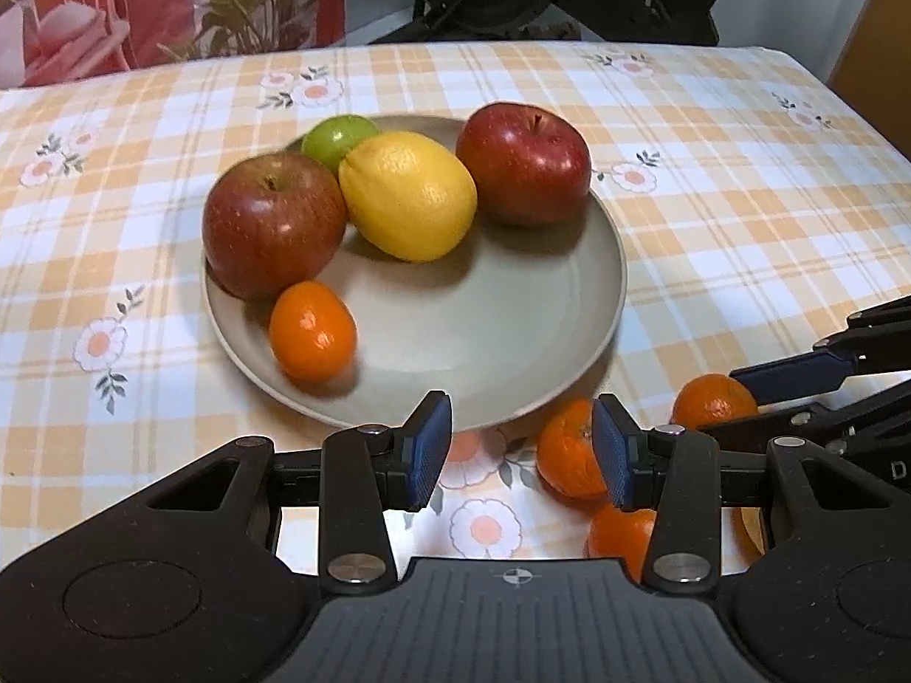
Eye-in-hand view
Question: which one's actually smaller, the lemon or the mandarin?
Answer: The mandarin

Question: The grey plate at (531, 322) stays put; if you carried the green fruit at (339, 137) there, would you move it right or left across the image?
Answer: Right

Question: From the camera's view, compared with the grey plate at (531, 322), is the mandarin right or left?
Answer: Left

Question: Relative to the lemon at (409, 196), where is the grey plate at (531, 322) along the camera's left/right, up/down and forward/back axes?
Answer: Right: 5.2 centimetres; down: 5.4 centimetres; forward: 2.5 centimetres

